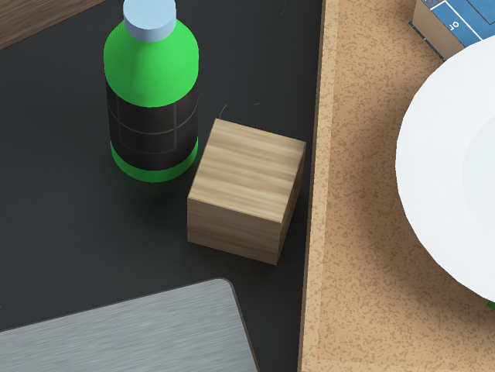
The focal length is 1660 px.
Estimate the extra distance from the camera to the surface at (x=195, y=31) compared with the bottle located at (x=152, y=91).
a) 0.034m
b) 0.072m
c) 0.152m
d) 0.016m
c) 0.152m
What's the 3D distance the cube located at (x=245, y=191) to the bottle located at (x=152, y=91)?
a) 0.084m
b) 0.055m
a) 0.084m
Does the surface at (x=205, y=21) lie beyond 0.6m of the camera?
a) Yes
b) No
a) Yes
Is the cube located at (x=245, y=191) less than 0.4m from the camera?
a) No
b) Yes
a) No
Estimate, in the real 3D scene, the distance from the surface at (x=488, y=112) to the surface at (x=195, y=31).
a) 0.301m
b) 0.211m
b) 0.211m
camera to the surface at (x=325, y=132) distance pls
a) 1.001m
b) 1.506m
a) 1.001m
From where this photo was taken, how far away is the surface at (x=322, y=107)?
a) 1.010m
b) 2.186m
a) 1.010m
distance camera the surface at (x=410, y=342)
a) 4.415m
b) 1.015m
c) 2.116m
b) 1.015m
